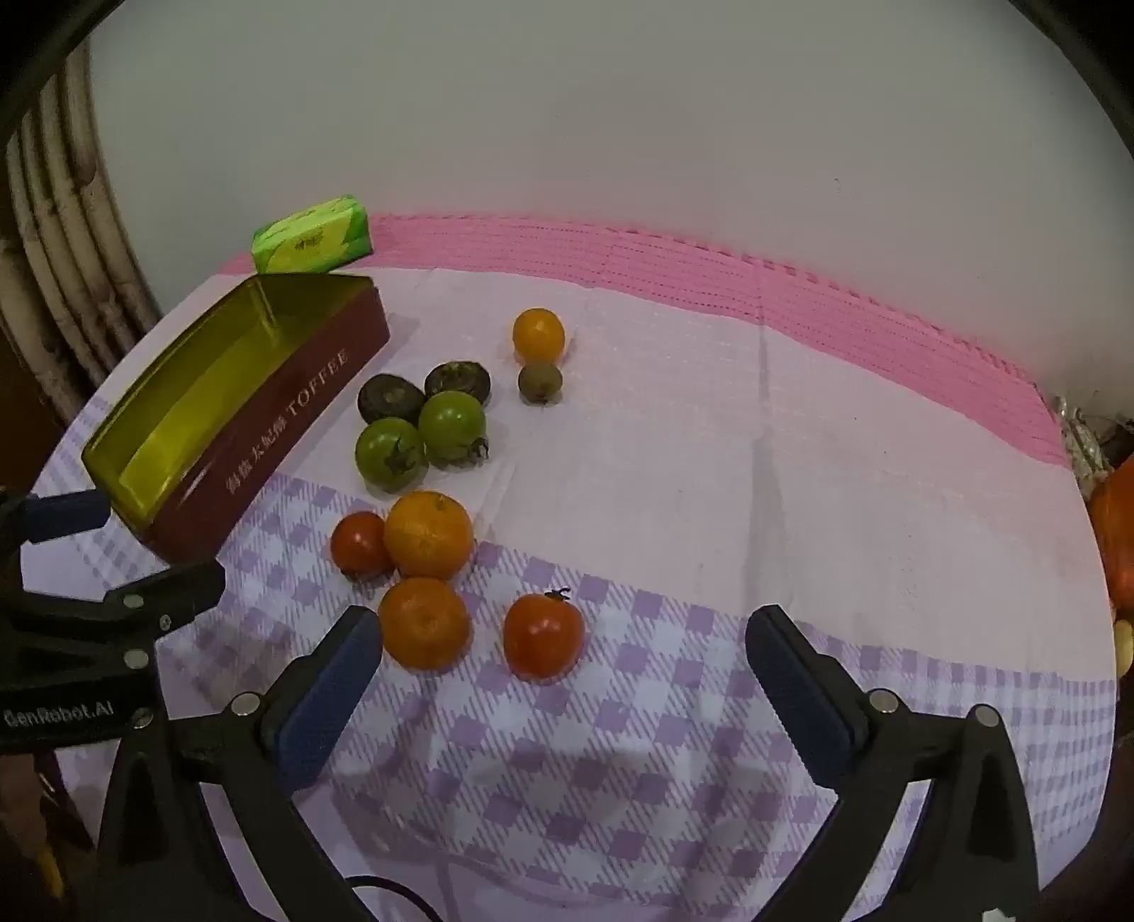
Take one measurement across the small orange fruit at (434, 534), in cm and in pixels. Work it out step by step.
Actual size ~ 3.9 cm
Edges: (384, 530), (474, 538)
Size in the image = sqrt((474 - 384)**2 + (538 - 530)**2) = 90 px
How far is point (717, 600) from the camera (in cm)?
18.8
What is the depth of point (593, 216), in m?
0.420
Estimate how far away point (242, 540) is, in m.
0.198
